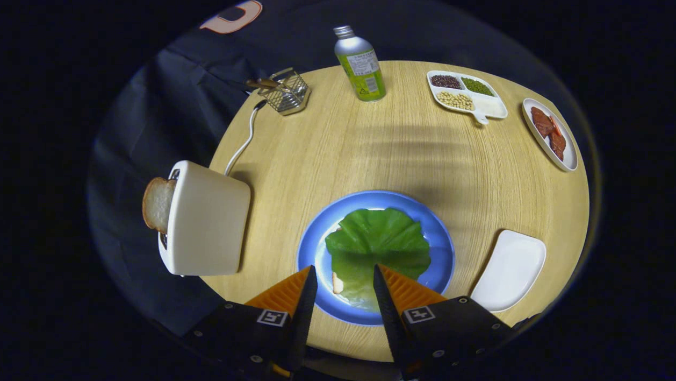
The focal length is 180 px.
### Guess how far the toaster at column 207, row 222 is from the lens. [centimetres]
22.9 cm

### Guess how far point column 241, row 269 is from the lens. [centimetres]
30.1 cm

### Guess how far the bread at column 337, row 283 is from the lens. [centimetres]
20.4 cm

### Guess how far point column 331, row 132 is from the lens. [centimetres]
32.2 cm

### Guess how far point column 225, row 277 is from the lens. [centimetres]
31.2 cm

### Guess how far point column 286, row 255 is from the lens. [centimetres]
27.5 cm

